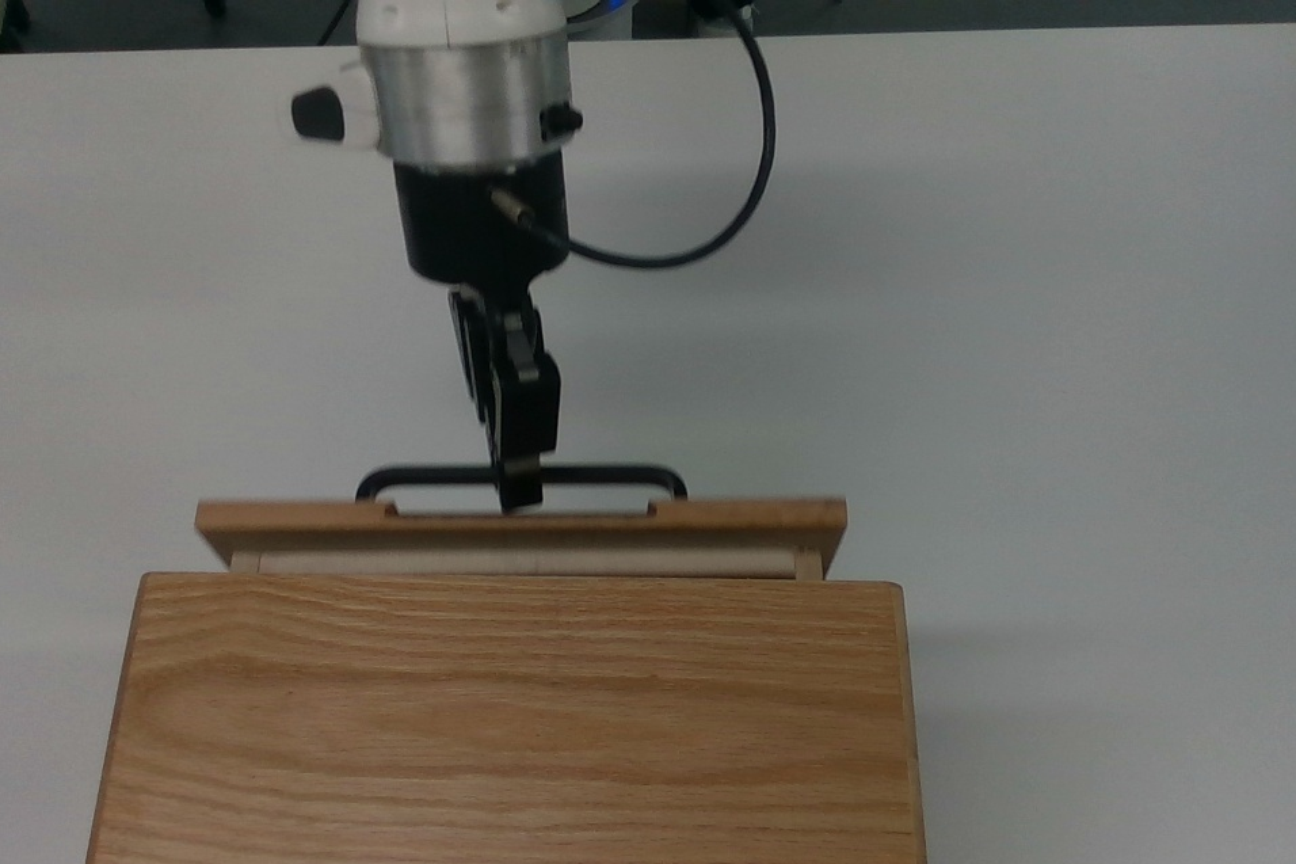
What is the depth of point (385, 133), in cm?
50.6
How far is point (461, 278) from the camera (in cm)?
52.7
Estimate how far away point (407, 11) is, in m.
0.471
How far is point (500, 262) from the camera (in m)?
0.524
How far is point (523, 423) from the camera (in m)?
0.547
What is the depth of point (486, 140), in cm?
49.3
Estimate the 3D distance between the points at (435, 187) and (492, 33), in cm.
6.8
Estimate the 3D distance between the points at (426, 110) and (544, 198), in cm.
6.4
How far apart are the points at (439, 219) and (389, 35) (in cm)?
7.5
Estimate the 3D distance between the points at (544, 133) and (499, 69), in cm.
3.4
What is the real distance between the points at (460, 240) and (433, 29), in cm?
8.7
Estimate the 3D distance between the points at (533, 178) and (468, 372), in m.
0.114
